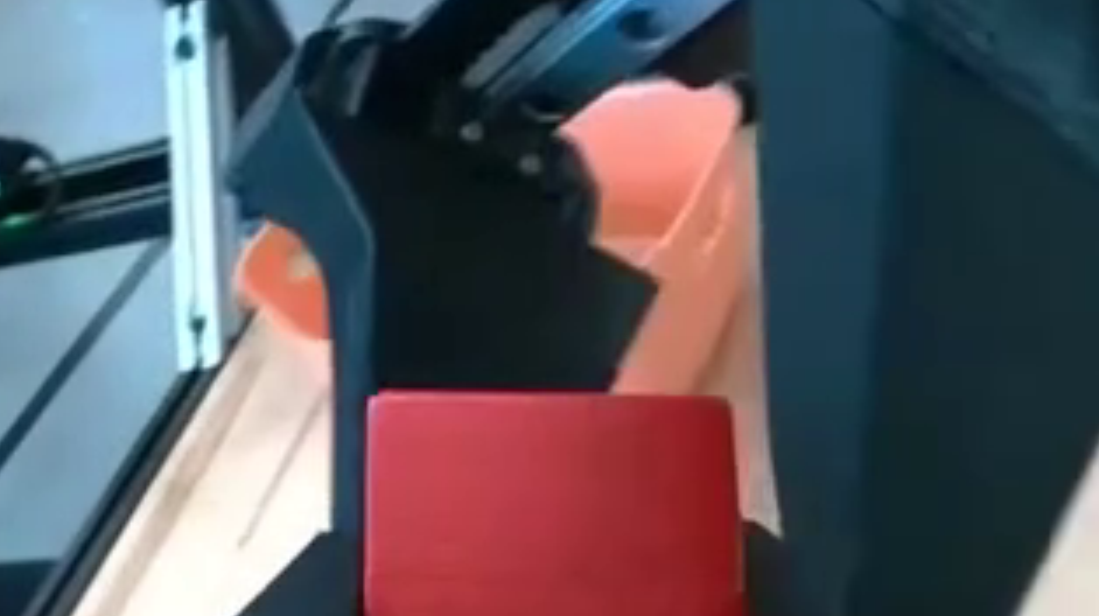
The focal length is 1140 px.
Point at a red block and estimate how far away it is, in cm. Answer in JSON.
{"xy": [554, 540], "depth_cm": 8.9}
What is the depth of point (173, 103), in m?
0.476
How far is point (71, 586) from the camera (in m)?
0.385
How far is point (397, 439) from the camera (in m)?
0.092
